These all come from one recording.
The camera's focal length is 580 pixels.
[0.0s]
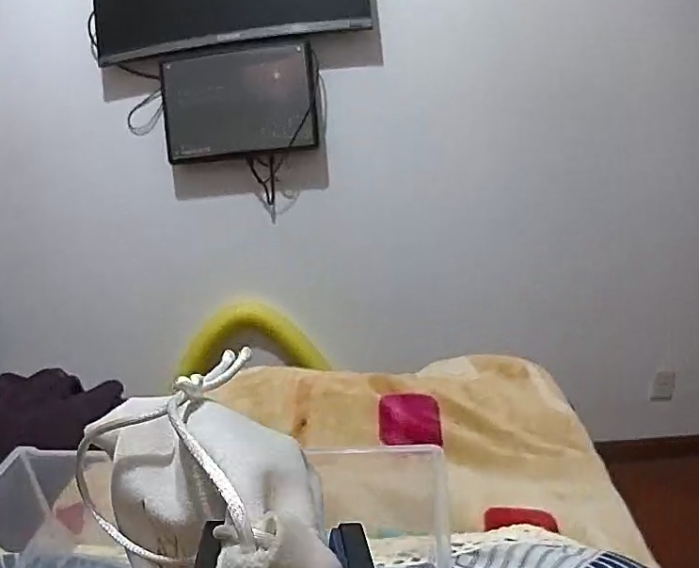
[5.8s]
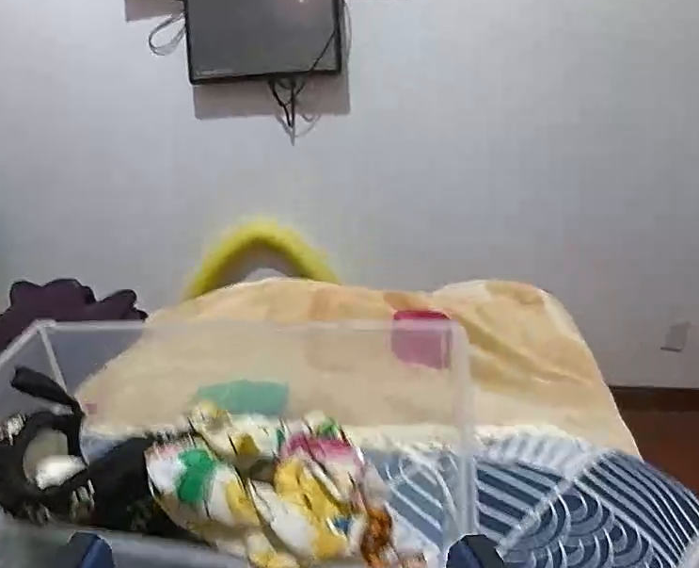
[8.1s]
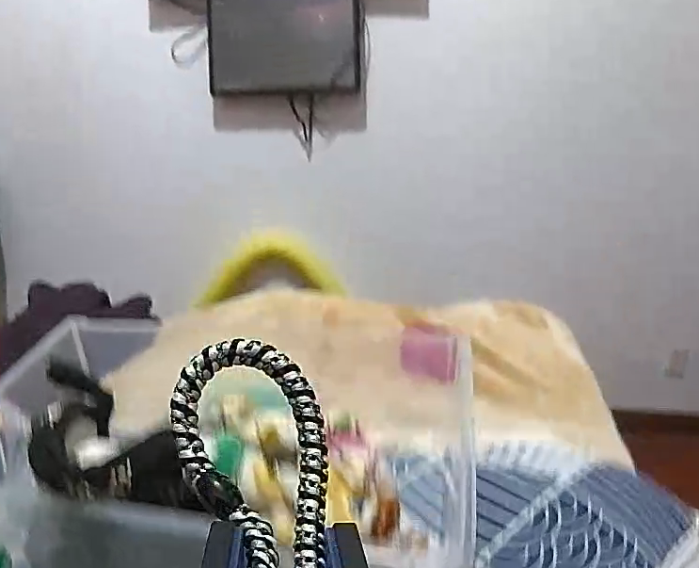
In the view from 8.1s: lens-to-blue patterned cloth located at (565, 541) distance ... 25cm
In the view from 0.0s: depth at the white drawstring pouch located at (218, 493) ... 11cm
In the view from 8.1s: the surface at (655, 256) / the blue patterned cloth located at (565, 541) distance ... 159cm
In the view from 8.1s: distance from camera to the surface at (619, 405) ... 174cm
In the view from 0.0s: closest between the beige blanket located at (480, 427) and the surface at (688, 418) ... the beige blanket located at (480, 427)
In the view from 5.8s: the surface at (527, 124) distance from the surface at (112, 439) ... 144cm
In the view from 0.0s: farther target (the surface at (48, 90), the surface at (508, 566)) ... the surface at (48, 90)
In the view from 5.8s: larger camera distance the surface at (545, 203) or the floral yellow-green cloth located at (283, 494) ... the surface at (545, 203)
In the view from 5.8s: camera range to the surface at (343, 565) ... 17cm
